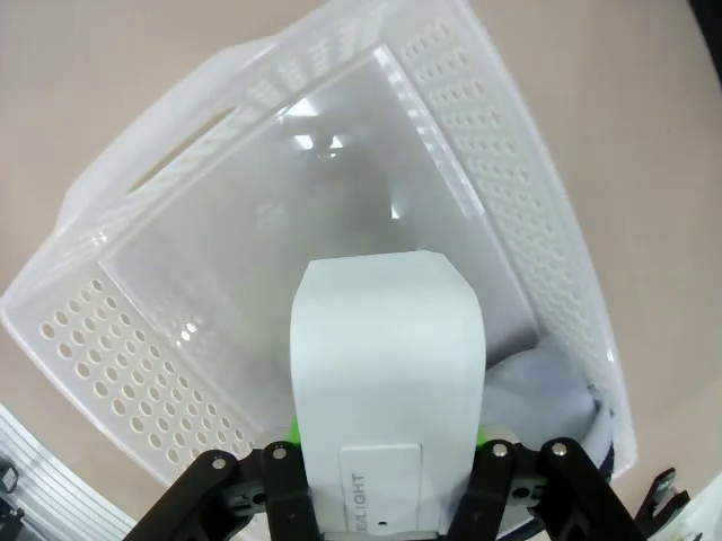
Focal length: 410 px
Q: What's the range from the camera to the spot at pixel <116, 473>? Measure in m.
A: ~0.254 m
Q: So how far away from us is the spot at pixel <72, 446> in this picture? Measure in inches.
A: ~9.6 in
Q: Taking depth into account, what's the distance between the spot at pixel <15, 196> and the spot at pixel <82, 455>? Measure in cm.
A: ~20.1 cm
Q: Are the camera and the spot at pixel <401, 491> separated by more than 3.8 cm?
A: yes
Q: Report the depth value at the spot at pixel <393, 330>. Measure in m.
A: ~0.087 m
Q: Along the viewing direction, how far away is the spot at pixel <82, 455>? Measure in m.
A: ~0.246 m
